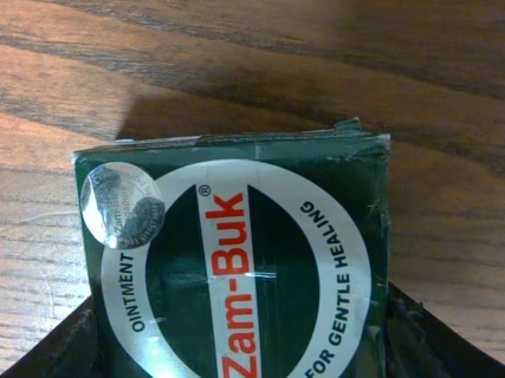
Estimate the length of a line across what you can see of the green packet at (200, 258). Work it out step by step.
Actual size ≈ 5.8 cm
Edges: (87, 260), (387, 255)
Apparent size = √((387 − 87)² + (260 − 255)²) = 300 px
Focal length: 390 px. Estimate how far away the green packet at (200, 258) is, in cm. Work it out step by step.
Depth = focal length × actual size / apparent size = 390 × 5.8 / 300 = 7.5 cm
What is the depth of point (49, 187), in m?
0.102
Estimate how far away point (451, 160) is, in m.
0.093
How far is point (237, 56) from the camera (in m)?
0.092
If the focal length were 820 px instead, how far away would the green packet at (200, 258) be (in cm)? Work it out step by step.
Depth = focal length × actual size / apparent size = 820 × 5.8 / 300 = 15.9 cm
